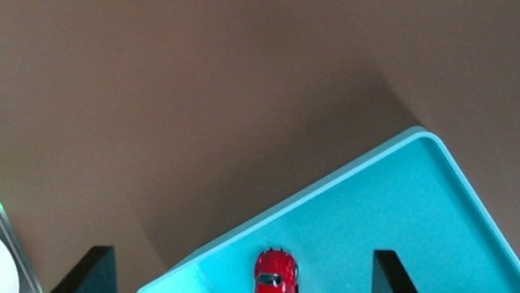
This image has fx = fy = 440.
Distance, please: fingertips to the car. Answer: 24.1 cm
